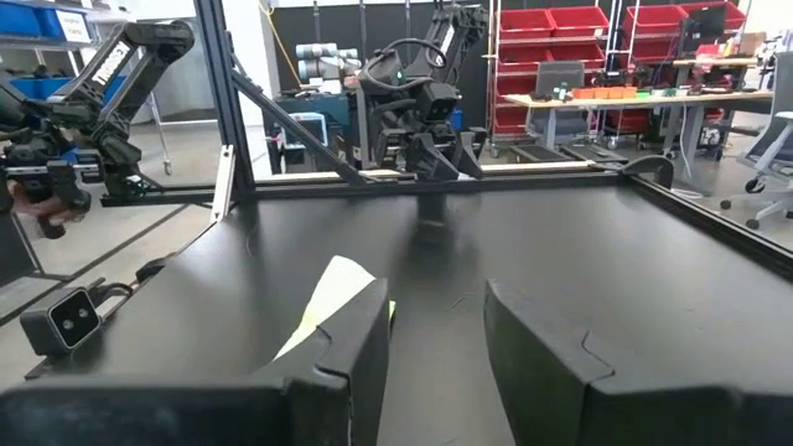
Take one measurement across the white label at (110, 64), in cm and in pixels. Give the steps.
Physical size ≈ 8.7 cm
Endpoints: (98, 82), (126, 44)
Size in pixels = √((126 - 98)² + (82 - 44)²) = 47 px
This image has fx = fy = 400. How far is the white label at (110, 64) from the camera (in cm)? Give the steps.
Depth = focal length × physical size / size in pixels = 400 × 8.7 / 47 = 74.0 cm
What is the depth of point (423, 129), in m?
0.586
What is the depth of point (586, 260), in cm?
49.3
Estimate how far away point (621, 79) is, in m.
3.047
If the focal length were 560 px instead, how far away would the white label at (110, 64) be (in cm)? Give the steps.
Depth = focal length × physical size / size in pixels = 560 × 8.7 / 47 = 103.7 cm
